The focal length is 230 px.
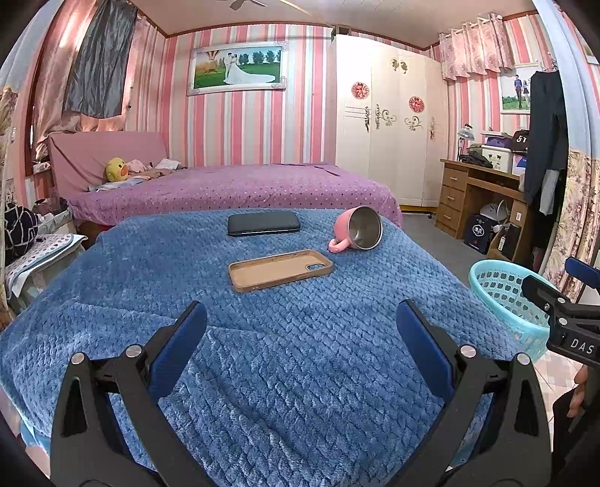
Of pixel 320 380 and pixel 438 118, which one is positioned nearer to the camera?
pixel 320 380

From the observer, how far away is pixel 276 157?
9.594 ft

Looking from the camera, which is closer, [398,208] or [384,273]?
[384,273]

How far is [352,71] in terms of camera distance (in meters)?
2.050

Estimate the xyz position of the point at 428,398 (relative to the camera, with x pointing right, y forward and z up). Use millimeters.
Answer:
(111, 142, -139)

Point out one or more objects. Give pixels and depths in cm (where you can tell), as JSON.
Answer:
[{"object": "yellow duck plush", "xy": [116, 169], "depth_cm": 143.3}, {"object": "black phone", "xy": [264, 224], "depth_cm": 48.8}, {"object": "wooden desk", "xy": [476, 198], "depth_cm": 172.0}, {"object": "blue quilted blanket", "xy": [285, 337], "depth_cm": 21.9}, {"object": "white wardrobe", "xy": [389, 120], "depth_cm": 228.8}, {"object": "pink steel-lined mug", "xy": [356, 233]}]

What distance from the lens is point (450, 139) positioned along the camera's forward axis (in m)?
2.408

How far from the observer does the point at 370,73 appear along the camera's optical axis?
206.7cm

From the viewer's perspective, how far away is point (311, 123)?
110.25 inches

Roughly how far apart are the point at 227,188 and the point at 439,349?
1191mm

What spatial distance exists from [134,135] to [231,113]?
4.207 feet

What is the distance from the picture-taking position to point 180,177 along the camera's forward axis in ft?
5.467

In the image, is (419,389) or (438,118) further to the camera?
(438,118)

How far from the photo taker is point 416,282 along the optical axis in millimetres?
310

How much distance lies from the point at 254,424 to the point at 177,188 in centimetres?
129.9

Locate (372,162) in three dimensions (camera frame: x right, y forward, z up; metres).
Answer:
(0.832, 2.457, 0.864)

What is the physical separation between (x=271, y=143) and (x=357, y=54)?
5.272 feet

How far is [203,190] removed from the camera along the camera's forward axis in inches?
43.91
